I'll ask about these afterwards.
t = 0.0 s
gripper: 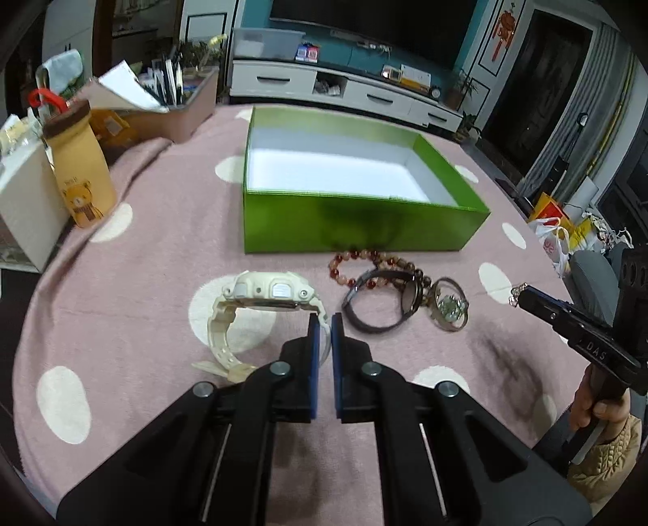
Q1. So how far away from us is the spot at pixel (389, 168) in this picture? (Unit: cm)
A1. 39.9 centimetres

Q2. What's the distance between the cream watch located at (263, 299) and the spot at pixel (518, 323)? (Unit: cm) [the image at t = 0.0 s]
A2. 32.9 centimetres

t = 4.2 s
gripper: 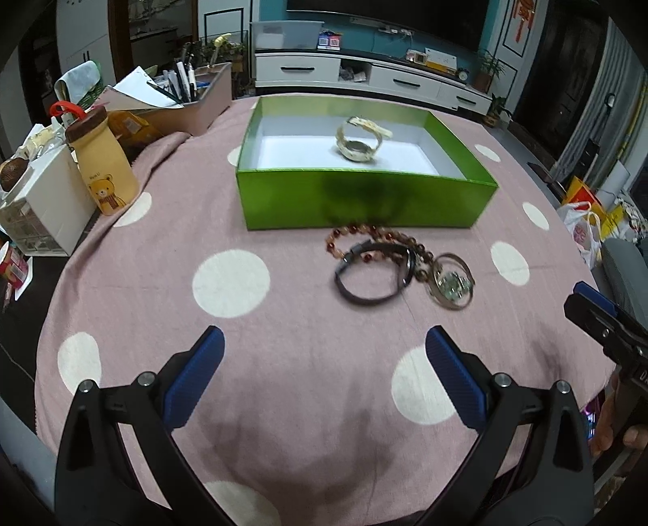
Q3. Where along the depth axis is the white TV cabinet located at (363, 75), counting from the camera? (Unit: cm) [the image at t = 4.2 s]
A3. 153.2 centimetres

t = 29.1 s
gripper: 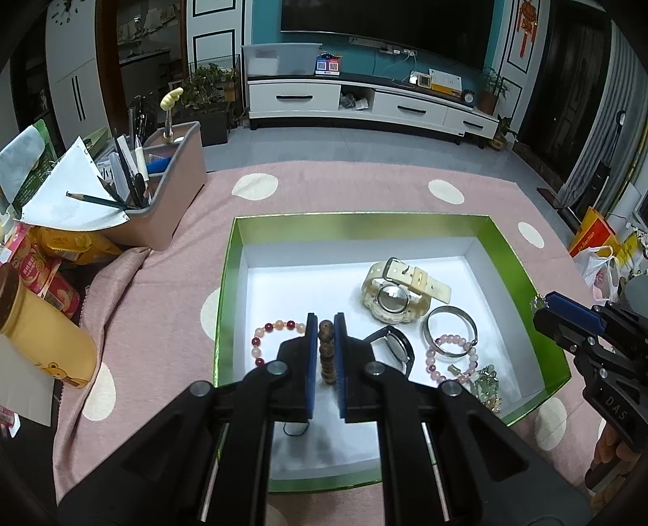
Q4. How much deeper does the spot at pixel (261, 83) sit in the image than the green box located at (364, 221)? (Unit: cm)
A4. 103.5 centimetres

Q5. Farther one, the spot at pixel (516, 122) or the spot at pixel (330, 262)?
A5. the spot at pixel (516, 122)

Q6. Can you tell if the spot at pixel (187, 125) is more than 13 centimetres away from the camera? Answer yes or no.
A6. yes

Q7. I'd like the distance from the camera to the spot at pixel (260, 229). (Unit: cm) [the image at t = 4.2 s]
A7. 24.7 centimetres

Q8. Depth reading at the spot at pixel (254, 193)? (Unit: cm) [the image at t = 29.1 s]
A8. 34.5 centimetres

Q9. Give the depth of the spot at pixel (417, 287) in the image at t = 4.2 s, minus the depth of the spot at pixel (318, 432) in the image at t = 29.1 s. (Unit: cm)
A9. 6.6 centimetres

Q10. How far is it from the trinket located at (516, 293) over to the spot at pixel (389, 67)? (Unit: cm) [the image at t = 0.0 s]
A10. 226.5 centimetres

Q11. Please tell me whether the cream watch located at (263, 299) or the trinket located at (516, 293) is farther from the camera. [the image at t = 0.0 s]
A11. the trinket

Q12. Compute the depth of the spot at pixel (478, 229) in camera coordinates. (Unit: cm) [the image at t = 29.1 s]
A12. 25.5 centimetres

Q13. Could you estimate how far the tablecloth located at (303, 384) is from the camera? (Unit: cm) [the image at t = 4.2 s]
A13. 16.7 centimetres

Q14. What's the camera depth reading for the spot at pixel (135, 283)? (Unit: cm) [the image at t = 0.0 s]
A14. 17.7 centimetres

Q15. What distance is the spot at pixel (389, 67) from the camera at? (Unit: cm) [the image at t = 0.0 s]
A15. 164.9 centimetres

